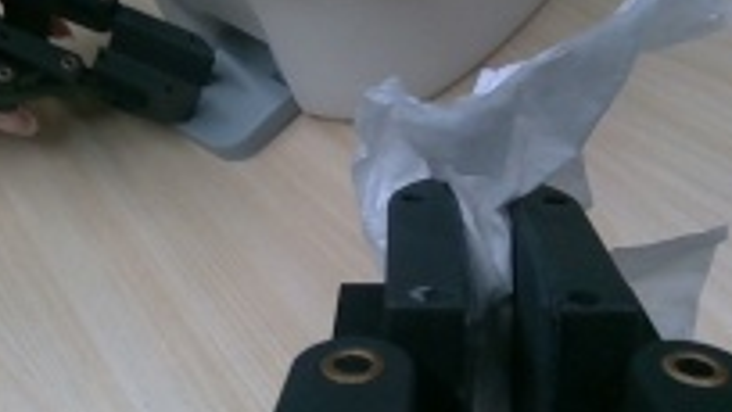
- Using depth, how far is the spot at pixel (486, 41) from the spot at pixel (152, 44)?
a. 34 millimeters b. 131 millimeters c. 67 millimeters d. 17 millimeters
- b
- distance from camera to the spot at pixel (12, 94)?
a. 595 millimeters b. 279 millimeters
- b
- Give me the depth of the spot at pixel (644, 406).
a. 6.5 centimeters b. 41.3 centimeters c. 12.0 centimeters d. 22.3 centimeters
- a
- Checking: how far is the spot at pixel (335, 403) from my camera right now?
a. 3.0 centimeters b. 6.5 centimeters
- b
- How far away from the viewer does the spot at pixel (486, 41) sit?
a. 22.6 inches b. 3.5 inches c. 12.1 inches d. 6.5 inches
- c
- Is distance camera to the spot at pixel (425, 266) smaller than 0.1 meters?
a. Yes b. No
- a
